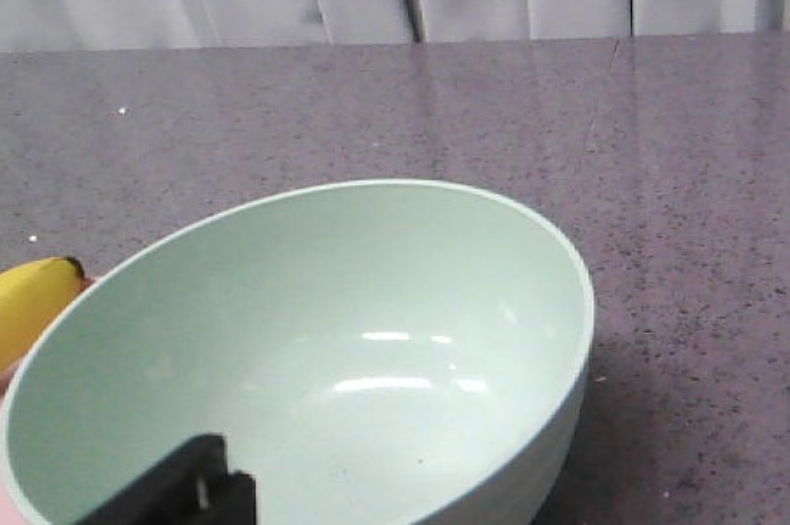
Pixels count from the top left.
Tell me whether the jaws would still fall short of the banana once pushed 0.16 m along their axis. Yes.
sideways offset the banana vs gripper 0.25 m to the left.
How long is a straight line from the fingertips to the bowl at (x=379, y=338)? 0.29 m.
